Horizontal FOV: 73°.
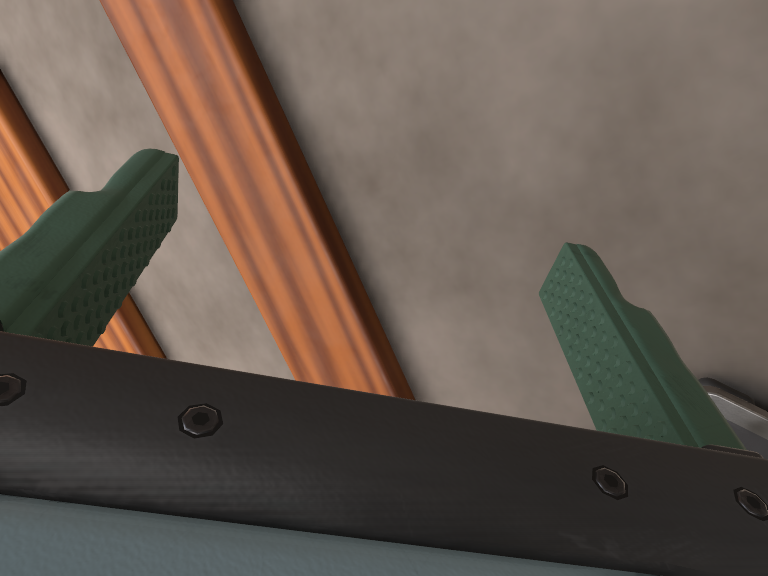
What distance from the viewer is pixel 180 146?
20.22 inches

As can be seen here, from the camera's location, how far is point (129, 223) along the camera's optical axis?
11.1cm

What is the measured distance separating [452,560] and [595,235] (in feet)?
1.201

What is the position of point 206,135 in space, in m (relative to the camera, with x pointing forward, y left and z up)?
(0.490, 0.167, 0.143)

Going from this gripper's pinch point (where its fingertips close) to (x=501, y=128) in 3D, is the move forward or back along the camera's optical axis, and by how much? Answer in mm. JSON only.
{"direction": "forward", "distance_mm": 230}

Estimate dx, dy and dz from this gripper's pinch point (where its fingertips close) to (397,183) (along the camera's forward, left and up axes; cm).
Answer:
(29.3, -1.4, 7.2)

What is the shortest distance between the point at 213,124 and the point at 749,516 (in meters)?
0.494

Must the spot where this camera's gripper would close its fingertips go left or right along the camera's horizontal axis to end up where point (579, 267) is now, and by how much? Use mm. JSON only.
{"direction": "right", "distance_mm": 56}

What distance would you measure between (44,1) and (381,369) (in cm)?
54.0

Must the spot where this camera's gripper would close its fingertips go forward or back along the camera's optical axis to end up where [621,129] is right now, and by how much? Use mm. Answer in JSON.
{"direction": "forward", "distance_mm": 191}

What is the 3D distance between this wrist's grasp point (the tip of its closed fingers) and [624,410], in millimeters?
80

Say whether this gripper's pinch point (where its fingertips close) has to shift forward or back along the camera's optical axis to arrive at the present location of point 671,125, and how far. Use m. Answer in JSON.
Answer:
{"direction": "forward", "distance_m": 0.176}

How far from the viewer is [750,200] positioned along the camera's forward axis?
1.064 ft

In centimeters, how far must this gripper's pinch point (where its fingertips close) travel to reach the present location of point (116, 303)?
7.1

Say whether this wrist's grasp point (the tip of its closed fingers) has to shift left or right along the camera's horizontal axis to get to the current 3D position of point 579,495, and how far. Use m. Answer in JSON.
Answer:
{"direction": "right", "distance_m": 0.026}

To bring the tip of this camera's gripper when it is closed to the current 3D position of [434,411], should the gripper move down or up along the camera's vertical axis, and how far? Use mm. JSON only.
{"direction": "down", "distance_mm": 33}

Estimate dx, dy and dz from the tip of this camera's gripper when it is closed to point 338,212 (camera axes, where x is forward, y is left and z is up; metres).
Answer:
(0.337, 0.040, 0.054)

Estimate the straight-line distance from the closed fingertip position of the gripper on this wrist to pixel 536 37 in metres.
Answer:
0.265

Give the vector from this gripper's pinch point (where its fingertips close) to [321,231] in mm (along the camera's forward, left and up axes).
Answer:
(324, 54, 35)

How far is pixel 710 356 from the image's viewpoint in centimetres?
37.6
